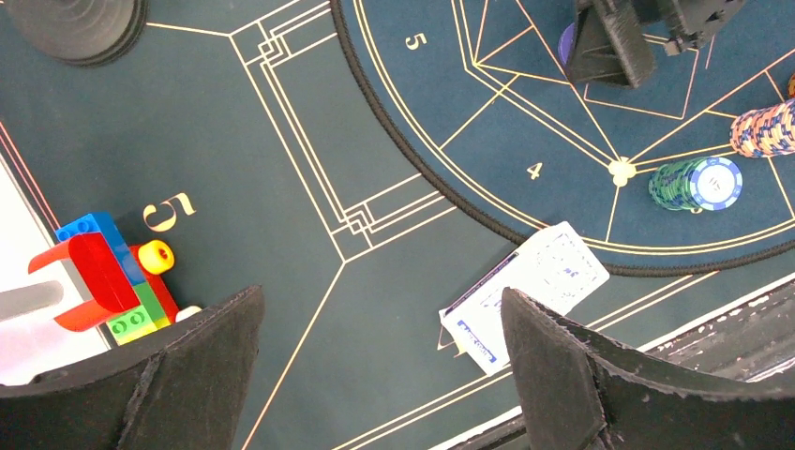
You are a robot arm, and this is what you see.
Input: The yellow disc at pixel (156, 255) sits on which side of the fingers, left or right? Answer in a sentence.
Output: I'm going with left.
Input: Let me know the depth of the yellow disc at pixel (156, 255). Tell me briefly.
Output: About 33.1 centimetres.
